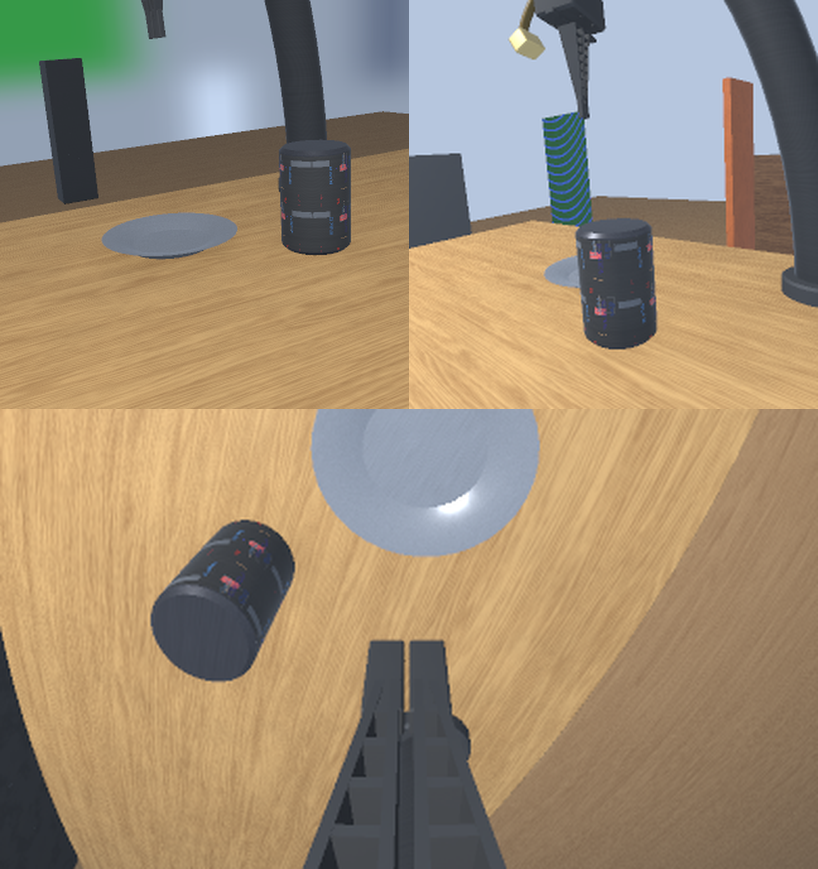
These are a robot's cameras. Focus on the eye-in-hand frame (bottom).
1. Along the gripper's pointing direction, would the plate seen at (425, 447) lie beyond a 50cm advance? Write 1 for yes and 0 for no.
0
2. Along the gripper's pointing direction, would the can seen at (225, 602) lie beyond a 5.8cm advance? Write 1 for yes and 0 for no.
1
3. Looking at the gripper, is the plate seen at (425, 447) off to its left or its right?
I'm going with right.
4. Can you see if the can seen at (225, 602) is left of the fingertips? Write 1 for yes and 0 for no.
1
